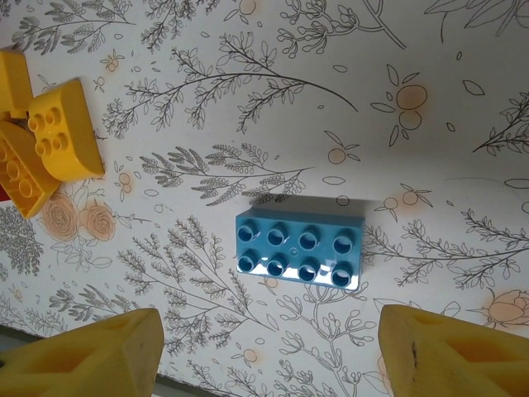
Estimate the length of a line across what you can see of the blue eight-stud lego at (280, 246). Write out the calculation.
Actual size ≈ 6.2 cm
Edges: (236, 242), (360, 254)
Size in the image = sqrt((360 - 236)^2 + (254 - 242)^2) = 125 px
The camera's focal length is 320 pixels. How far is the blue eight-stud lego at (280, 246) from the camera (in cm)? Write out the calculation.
Distance = focal length * actual size / size in the image = 320 * 6.2 / 125 = 15.9 cm
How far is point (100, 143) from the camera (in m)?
0.217
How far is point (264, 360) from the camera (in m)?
0.201
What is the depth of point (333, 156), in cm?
16.3
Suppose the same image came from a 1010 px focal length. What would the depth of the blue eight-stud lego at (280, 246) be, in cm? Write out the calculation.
Distance = focal length * actual size / size in the image = 1010 * 6.2 / 125 = 50.1 cm
